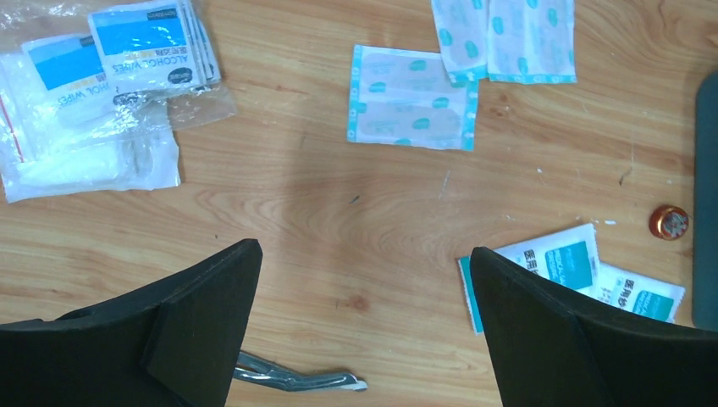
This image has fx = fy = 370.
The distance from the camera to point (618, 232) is 27.4 centimeters.
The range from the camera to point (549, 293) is 9.3 centimeters.
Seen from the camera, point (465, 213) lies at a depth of 26.2 centimeters.
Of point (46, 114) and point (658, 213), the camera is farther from point (658, 213).
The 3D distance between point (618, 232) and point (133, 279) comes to 35.4 centimeters.
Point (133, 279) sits 24.9 centimeters from the camera.
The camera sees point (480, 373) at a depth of 27.9 centimeters.
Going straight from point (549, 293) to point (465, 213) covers 17.2 centimeters.
